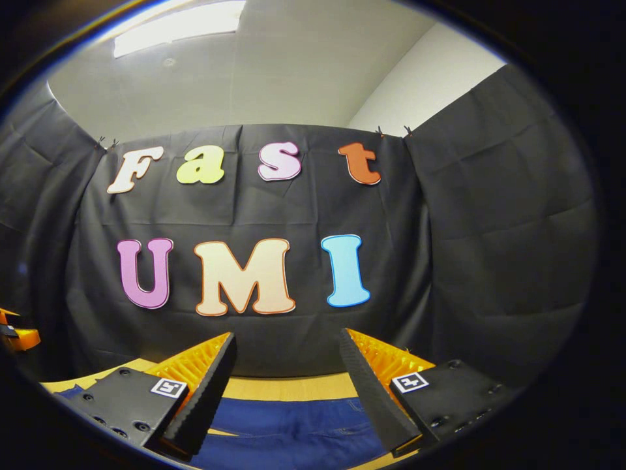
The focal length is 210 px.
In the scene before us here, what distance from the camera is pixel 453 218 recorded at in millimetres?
826

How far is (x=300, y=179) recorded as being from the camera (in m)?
0.828

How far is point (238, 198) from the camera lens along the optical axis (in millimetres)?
743

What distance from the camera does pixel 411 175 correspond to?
102.4 centimetres

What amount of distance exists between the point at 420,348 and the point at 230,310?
3.047 feet

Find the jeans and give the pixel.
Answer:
(287, 431)

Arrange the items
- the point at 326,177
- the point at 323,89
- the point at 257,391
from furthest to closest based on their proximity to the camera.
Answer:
1. the point at 323,89
2. the point at 326,177
3. the point at 257,391

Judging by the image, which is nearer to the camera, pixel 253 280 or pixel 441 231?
pixel 253 280

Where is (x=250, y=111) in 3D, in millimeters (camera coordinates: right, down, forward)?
(-609, -1483, 1752)

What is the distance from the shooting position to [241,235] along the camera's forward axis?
2.302 ft

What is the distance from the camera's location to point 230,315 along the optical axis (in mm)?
613

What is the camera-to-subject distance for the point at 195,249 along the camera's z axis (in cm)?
64.3

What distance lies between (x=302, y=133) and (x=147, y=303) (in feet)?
3.568

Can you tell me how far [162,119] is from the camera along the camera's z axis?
1460mm

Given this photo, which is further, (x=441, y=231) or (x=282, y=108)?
(x=282, y=108)

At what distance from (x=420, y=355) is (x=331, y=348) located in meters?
0.553

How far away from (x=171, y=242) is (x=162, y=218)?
12.2 cm

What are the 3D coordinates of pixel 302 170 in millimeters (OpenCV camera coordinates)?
(-38, -309, 844)
